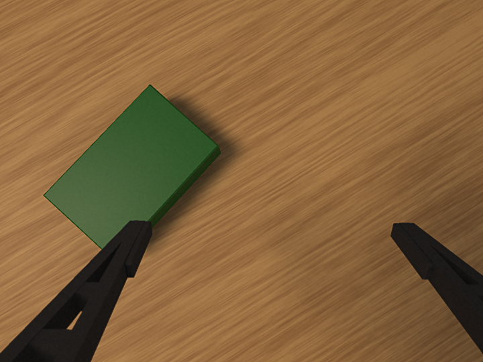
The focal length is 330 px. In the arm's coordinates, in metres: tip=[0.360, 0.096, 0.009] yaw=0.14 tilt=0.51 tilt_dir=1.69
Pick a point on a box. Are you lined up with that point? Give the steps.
Box: pixel (133, 169)
Spot straight below the gripper: (251, 218)
Offset right in the image: about -0.063 m
Offset up in the image: about 0.025 m
Image right, in the arm's axes = (cos(yaw), sin(yaw)) = (cos(0.14), sin(0.14)) = (0.990, 0.140)
Image up, in the arm's axes = (-sin(yaw), cos(yaw)) = (-0.140, 0.990)
Move = offset right * image right + offset up * image up = -0.063 * (0.990, 0.140) + 0.025 * (-0.140, 0.990) = (-0.066, 0.016) m
Target = tip + move = (0.360, 0.096) + (-0.066, 0.016) = (0.294, 0.112) m
Distance to move = sqrt((-0.066)^2 + 0.016^2) = 0.068 m
Lined up (within 0.02 m)? 0.068 >= 0.02, so no
